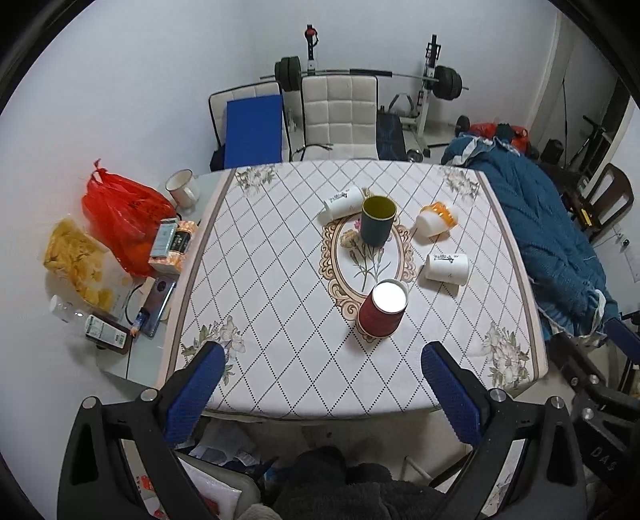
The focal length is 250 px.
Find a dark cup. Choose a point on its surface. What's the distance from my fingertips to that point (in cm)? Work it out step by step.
Where the fingertips would meet: pixel (321, 335), depth ~ 13.1 cm
Dark cup: pixel (377, 221), depth ~ 47.5 cm
Forward = object depth - fingertip depth = 47.5 - 13.1 = 34.4 cm
Right of the fingertips ~ 11.3 cm
Down from the fingertips ~ -13.5 cm
Total distance = sqrt(forward**2 + right**2 + down**2) = sqrt(34.4**2 + 11.3**2 + (-13.5)**2) = 38.6 cm
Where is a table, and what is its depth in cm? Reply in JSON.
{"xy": [280, 359], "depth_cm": 45.3}
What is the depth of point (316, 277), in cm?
53.5
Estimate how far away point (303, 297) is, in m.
0.516
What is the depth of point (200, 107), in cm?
95.2
